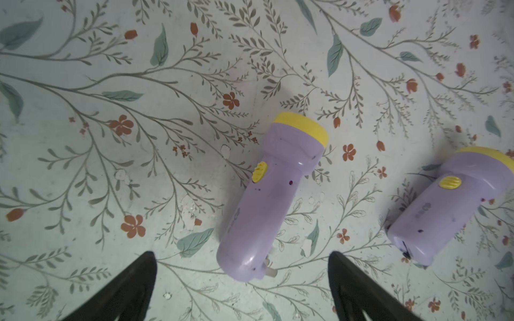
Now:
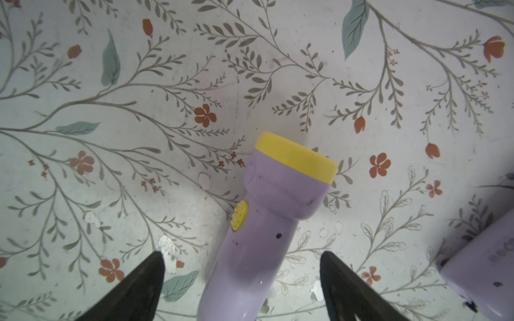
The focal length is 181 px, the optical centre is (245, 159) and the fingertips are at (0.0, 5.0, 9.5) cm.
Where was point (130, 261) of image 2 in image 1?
[153, 217]
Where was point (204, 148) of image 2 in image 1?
[228, 125]
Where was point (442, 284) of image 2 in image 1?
[389, 244]
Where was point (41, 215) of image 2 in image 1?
[72, 169]
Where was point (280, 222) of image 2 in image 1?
[292, 172]
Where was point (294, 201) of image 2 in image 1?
[304, 155]
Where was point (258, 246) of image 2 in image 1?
[275, 191]
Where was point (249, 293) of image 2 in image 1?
[266, 229]
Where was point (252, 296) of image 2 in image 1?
[270, 228]
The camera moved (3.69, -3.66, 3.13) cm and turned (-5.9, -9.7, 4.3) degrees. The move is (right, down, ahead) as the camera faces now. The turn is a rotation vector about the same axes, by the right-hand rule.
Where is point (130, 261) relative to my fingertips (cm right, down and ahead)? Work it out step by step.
Same point in image 1: (153, 217)
Lens distortion: small
With the camera's turn undone = (153, 217) rotated by (5.9, 9.7, -4.3) degrees = (194, 199)
Shift in x = 194 - 130 = 64 px
Pixels from centre = 194 - 245 = -51 px
Depth = (focal length × move right - pixels from centre × move ahead) / shift = (181 × 3.69 - (-51) × 3.13) / 64 = (667.89 - (-159.63)) / 64 = 827.52 / 64 = 12.9 cm
Right of the camera ≈ -8.2 cm
Down from the camera ≈ 6.9 cm
From the fingertips = (right, down, depth) - fingertips = (-8.2, 6.9, 12.9) - (0.0, 5.0, 9.5) = (-8.2, 1.9, 3.4) cm
Would closing now pinch that exact spot? no
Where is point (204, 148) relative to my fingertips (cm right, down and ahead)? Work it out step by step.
Same point in image 1: (228, 125)
Lens distortion: small
With the camera's turn undone = (228, 125) rotated by (5.9, 9.7, -4.3) degrees = (255, 106)
Shift in x = 255 - 204 = 51 px
Pixels from centre = 255 - 245 = 10 px
Depth = (focal length × move right - pixels from centre × move ahead) / shift = (181 × 3.69 - 10 × 3.13) / 51 = (667.89 - 31.3) / 51 = 636.59 / 51 = 12.5 cm
Right of the camera = (x - centre x) × depth / focal length = (204 - 245) × 12.5 / 181 = -2.8 cm
Down from the camera = (y - centre y) × depth / focal length = (148 - 159) × 12.5 / 181 = -0.8 cm
From the fingertips = (right, down, depth) - fingertips = (-2.8, -0.8, 12.5) - (0.0, 5.0, 9.5) = (-2.8, -5.8, 3.0) cm
Would closing now pinch that exact spot? no
